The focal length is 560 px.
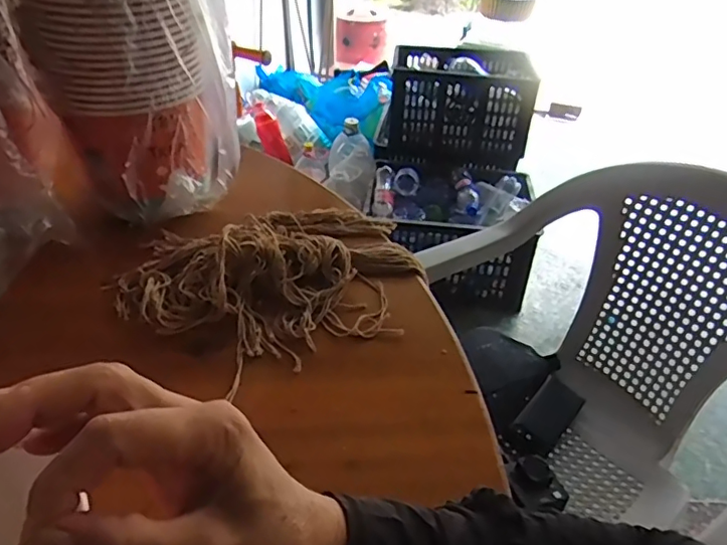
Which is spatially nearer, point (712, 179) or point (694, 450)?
point (712, 179)

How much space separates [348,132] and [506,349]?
44.99 inches

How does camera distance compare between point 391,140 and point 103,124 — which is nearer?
point 103,124

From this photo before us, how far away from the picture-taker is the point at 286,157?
6.862 feet

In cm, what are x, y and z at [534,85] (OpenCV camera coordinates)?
(55.0, -60.0, 179.3)

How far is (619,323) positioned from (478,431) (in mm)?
573

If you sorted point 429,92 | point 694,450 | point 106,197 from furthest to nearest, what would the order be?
point 429,92
point 694,450
point 106,197

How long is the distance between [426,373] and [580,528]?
0.20m

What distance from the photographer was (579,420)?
0.91 meters

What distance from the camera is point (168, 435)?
0.662 feet

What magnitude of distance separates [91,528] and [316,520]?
88 millimetres

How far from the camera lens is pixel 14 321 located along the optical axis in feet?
1.73

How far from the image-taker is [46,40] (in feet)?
1.71

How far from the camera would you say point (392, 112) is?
1.77 meters

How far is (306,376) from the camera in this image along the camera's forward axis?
482 millimetres

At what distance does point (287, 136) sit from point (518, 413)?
5.021 ft

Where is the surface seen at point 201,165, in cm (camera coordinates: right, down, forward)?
(-18.9, -12.6, 66.6)

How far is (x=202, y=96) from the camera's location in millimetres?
611

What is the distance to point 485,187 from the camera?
168.7 centimetres

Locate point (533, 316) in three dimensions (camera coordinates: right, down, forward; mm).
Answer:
(510, 131, 1673)

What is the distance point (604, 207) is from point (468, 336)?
1.003ft

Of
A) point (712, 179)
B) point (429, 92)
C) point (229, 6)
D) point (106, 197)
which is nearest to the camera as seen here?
point (106, 197)

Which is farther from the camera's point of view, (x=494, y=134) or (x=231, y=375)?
(x=494, y=134)
